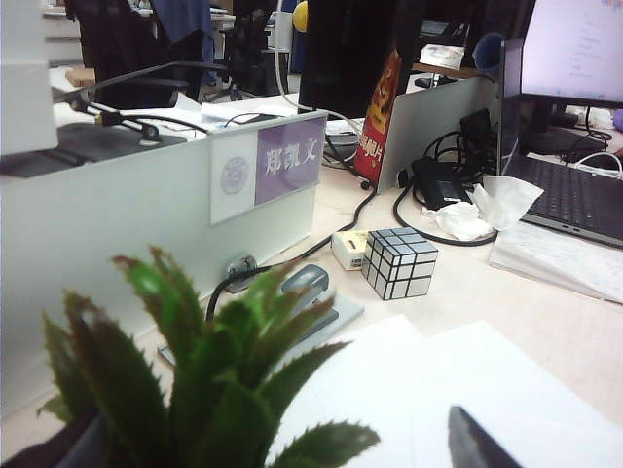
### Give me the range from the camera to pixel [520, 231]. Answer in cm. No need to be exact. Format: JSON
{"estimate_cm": 67}

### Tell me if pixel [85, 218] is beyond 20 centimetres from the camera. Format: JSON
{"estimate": true}

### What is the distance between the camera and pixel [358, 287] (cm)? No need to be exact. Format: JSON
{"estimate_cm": 50}

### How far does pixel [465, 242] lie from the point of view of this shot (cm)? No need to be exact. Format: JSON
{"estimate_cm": 62}

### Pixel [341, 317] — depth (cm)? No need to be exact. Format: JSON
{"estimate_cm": 44}

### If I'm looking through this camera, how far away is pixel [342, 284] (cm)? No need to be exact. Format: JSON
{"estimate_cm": 50}

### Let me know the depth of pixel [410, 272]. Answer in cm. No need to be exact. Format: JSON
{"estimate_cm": 48}

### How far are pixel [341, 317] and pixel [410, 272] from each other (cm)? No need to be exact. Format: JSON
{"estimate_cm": 9}

